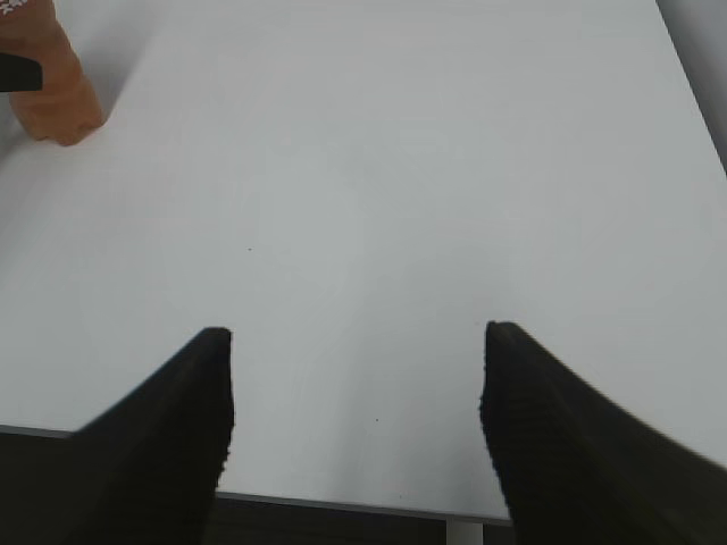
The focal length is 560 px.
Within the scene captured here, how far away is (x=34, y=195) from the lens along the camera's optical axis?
1.416 ft

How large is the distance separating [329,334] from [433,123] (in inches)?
8.75

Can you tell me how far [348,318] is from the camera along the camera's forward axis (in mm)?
374

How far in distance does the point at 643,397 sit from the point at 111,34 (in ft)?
1.837

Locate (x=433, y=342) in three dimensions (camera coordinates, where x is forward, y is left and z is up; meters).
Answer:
(0.364, -0.044, -0.059)

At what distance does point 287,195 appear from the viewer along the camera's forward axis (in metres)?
0.436

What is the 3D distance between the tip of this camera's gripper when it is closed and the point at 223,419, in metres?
0.030

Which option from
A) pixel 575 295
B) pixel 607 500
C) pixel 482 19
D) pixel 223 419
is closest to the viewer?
pixel 607 500

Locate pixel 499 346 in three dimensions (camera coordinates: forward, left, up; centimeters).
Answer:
(10.7, -2.5, -1.8)

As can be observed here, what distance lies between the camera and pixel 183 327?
36.8 cm

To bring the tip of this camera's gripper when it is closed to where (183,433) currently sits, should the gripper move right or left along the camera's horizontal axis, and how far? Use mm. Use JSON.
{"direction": "left", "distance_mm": 28}

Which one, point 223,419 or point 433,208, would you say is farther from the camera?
point 433,208

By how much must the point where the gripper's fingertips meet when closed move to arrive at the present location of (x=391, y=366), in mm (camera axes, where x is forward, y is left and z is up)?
(233, -17, -47)

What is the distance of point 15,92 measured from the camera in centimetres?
41.2

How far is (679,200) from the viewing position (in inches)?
17.31

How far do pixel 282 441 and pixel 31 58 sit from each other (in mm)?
316

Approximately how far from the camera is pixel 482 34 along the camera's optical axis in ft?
1.853

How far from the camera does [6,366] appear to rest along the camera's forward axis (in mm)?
350

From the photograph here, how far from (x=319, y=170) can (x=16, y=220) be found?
22.9cm

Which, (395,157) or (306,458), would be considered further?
(395,157)

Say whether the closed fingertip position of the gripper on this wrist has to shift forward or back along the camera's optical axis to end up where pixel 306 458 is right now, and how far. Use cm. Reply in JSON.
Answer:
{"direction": "forward", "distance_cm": 20.0}

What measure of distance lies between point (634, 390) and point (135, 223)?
36.2cm

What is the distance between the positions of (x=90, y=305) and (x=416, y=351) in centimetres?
22.0

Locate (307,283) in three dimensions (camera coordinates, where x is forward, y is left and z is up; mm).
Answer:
(389, 41, -22)

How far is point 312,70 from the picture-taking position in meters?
0.527

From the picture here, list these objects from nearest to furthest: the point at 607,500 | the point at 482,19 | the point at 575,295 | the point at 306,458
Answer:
the point at 607,500, the point at 306,458, the point at 575,295, the point at 482,19

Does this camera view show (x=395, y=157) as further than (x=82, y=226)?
Yes
